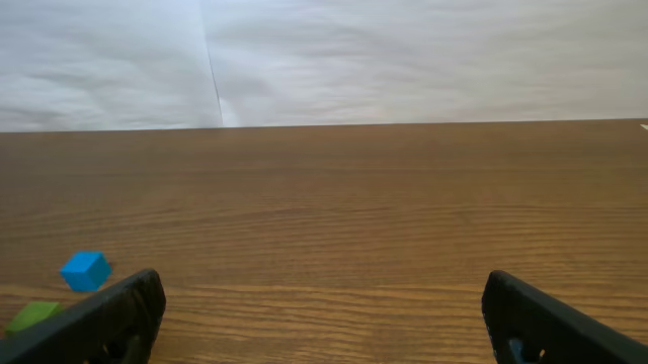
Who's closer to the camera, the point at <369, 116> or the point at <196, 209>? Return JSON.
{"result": "point at <196, 209>"}
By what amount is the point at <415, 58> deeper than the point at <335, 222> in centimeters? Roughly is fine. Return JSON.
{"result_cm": 17}
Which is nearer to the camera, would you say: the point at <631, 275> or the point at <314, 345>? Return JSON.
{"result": "point at <314, 345>"}
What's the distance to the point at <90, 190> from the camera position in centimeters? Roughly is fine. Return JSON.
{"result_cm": 47}
